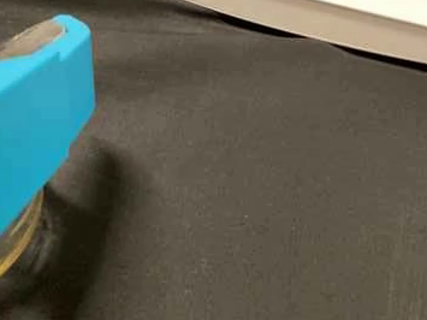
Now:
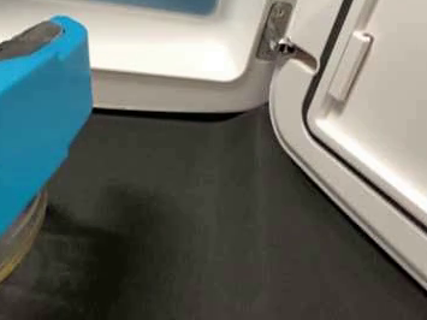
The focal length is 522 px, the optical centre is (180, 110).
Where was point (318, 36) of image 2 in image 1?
out of view
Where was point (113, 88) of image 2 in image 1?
[384, 34]
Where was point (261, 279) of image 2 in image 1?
out of view
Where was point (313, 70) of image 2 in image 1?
out of view
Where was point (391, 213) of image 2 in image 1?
out of view
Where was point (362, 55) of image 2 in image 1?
out of view
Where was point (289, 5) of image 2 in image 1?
out of view
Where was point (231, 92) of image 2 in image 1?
out of view
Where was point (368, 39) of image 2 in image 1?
out of view
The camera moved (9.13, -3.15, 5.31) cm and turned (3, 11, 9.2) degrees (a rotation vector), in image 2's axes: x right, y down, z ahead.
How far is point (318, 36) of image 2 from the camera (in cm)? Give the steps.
Match in image 1: out of view, so can't triangulate
Depth by eye: about 25.5 cm
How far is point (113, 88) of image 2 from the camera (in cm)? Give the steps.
Match in image 1: (384, 34)
Lens distortion: small
Corrected for the turn = (384, 34) rotated by (-3, -11, -9.2) degrees = (263, 43)
Parallax in x = 263 - 113 = 150 px
Pixels from centre = 263 - 180 = 83 px
Depth = (focal length * move right - pixels from centre * move ahead) / parallax = (522 * 9.13 - 83 * 5.31) / 150 = (4765.86 - 440.73) / 150 = 4325.13 / 150 = 28.8 cm
